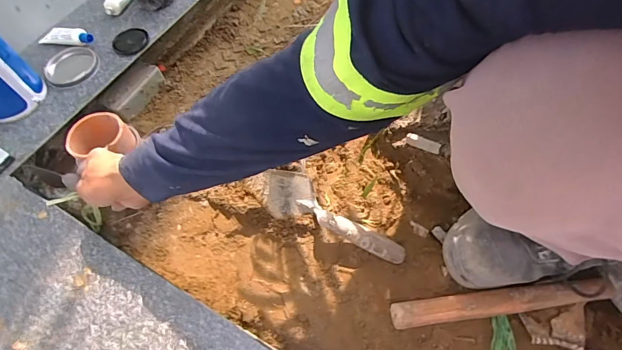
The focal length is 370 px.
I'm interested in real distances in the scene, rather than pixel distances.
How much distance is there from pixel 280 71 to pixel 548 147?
0.633ft

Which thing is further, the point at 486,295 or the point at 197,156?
the point at 486,295

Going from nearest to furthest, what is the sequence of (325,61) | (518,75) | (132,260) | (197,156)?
(518,75)
(325,61)
(197,156)
(132,260)

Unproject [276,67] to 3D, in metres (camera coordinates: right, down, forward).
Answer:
(-0.027, -0.084, 0.293)

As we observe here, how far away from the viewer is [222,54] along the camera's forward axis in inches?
31.62

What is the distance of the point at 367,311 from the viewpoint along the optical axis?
19.92 inches

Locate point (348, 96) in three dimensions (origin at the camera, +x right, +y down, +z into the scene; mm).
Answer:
(24, -51, 244)

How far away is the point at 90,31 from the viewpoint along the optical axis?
708mm

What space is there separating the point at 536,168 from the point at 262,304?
440mm

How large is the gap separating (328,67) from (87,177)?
354 mm

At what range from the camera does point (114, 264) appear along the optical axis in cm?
46.6

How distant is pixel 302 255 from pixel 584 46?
45.7 cm

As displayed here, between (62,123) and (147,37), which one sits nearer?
(62,123)

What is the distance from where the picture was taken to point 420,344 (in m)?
0.478

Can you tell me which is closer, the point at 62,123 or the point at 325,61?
the point at 325,61

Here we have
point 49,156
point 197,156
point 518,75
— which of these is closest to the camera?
point 518,75

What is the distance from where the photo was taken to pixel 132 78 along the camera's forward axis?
2.297 feet

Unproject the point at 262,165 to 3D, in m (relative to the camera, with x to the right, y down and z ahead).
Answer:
(-0.047, -0.009, 0.358)

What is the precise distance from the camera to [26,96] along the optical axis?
1.975ft

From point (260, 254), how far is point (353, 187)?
0.177 meters

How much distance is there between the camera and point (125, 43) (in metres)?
0.673

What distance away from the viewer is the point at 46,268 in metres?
0.470

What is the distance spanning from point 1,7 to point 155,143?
540mm
